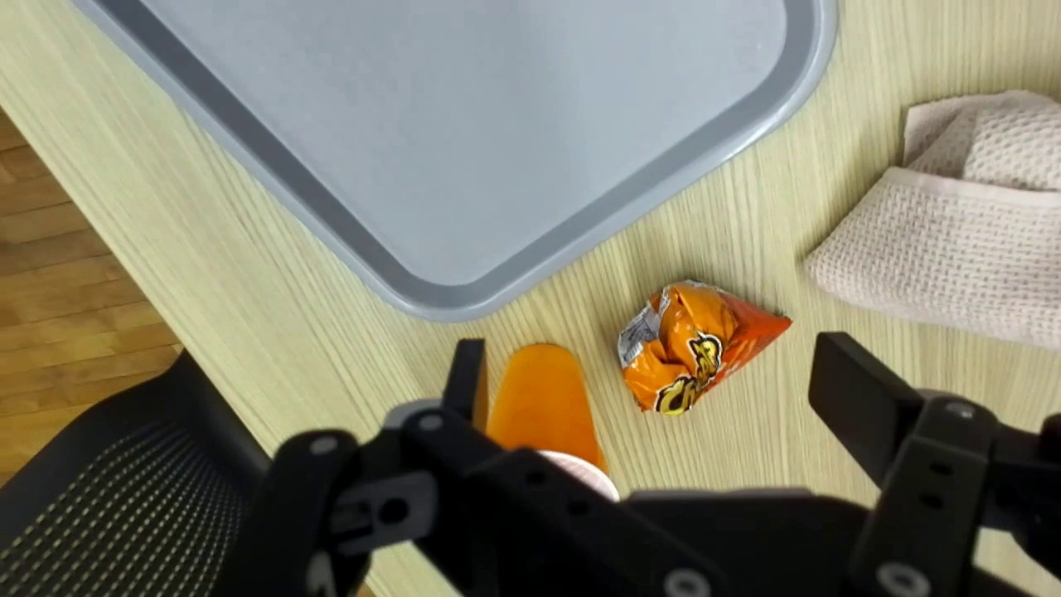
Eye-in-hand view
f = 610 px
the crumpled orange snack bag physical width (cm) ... 8.7
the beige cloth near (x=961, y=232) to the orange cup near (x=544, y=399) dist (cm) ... 23.8
